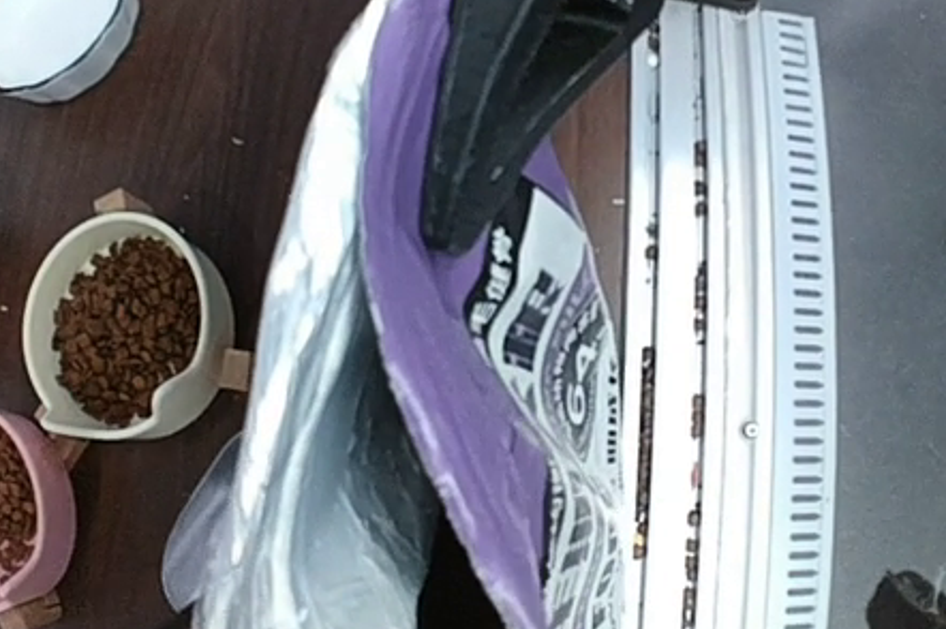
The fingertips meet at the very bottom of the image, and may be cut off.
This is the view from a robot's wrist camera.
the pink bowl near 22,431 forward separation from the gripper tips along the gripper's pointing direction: 18.8 cm
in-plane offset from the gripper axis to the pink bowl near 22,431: 31.8 cm to the left / 14.2 cm down
